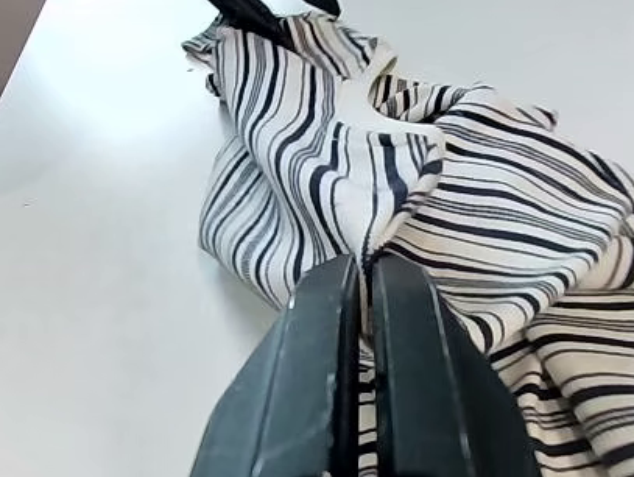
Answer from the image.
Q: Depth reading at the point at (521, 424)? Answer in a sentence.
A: The distance from the camera to the point at (521, 424) is 0.059 meters.
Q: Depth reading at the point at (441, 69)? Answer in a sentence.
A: The point at (441, 69) appears at a camera distance of 0.317 meters.
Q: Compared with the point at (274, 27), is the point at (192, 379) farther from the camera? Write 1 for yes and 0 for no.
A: 0
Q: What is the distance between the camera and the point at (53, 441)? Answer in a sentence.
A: Along the camera's viewing axis, the point at (53, 441) is 0.194 meters out.
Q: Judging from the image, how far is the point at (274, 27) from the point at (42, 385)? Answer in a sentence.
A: The estimated distance from the point at (42, 385) to the point at (274, 27) is 0.243 meters.
